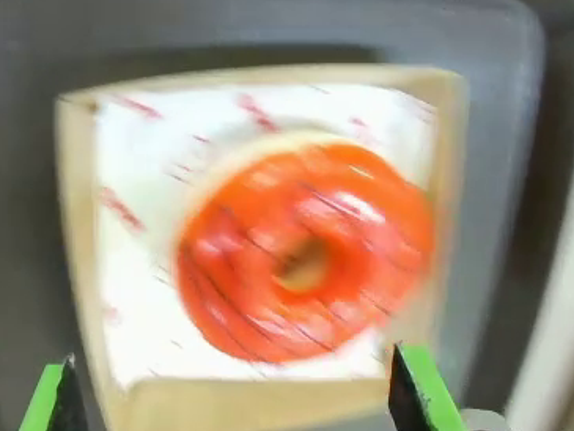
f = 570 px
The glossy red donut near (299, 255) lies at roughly 8 in from the camera.
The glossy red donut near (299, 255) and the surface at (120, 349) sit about 3 in from each other.
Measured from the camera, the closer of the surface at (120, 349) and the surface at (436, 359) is the surface at (120, 349).
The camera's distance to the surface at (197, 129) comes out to 8 in.
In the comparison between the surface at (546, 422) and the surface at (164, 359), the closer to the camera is the surface at (164, 359).
